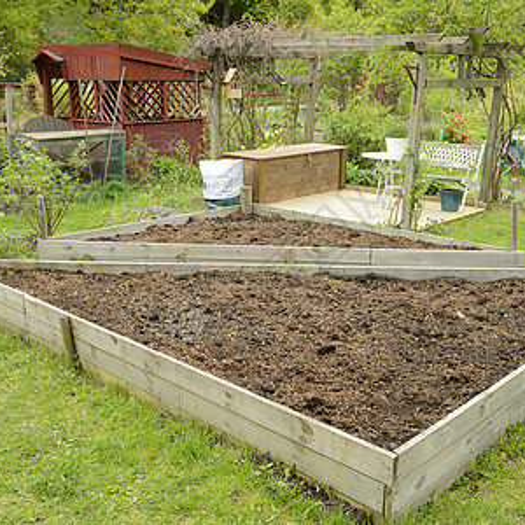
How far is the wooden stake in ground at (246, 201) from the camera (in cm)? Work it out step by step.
Edges: (246, 185), (246, 214)
Real size ≈ 37.4 cm
Size in pixels = 214 − 185 = 29 px
Focal length ≈ 630 px
Depth = focal length × real size / size in pixels = 630 × 37.4 / 29 = 812.5 cm
